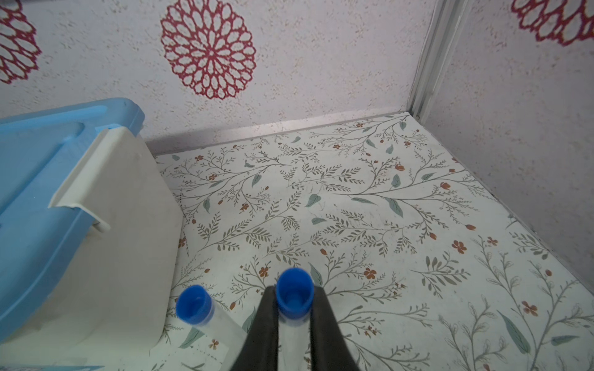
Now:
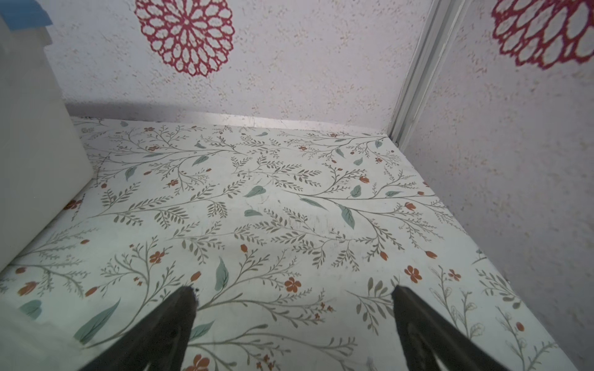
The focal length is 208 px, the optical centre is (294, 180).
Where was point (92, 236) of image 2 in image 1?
[209, 265]
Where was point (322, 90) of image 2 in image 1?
[342, 83]
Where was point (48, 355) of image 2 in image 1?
[231, 350]
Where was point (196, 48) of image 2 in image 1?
[222, 74]
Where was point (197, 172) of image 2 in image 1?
[259, 192]
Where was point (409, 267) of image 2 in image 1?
[455, 241]
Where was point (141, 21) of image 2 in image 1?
[171, 63]
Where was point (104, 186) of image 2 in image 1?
[194, 222]
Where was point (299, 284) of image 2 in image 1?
[374, 272]
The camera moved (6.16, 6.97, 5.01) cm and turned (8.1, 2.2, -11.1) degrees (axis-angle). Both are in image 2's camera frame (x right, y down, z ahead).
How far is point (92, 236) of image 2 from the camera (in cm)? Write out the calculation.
Match in image 1: (209, 265)
Lens distortion: small
Without the rotation = (209, 265) rotated by (-8.1, -2.2, 11.1) degrees = (174, 283)
Parallax in x = 174 − 92 = 82 px
Pixels from centre = 174 − 294 = -120 px
Depth = (focal length × move right − pixels from centre × move ahead) / parallax = (208 × 6.16 − (-120) × 5.01) / 82 = (1281.28 − (-601.2)) / 82 = 1882.48 / 82 = 23.0 cm
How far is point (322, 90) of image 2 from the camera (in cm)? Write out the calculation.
Match in image 1: (342, 83)
Lens distortion: small, but non-square pixels can throw off triangulation
Estimated depth ≈ 46.1 cm
